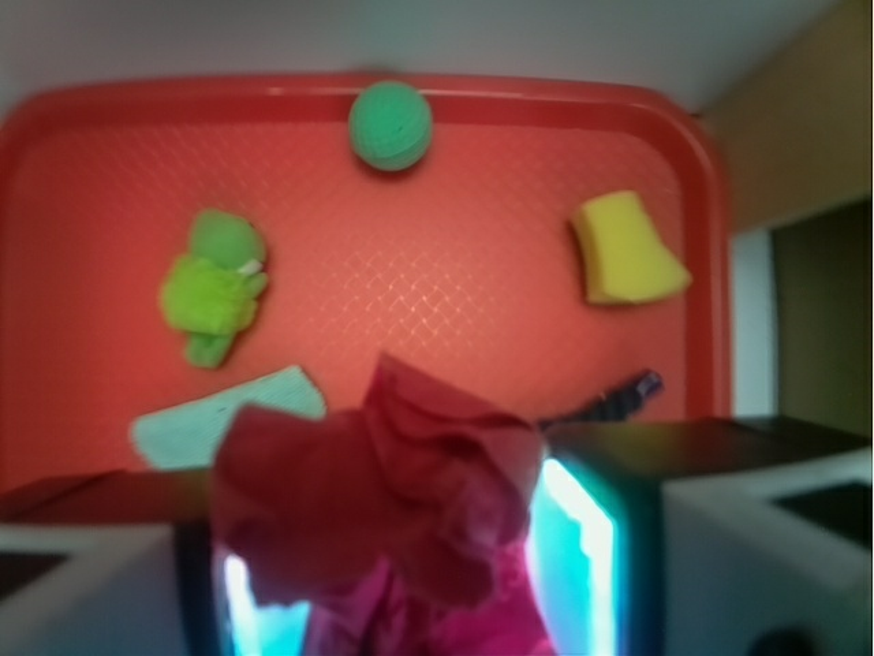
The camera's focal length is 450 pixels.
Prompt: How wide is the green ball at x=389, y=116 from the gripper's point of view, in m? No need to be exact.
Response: 0.04 meters

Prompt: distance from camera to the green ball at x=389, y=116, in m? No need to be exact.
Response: 0.20 meters

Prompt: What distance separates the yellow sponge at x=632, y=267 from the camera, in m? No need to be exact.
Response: 0.20 meters

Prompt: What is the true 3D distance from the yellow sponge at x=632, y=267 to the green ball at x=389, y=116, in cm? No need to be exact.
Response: 13 centimeters

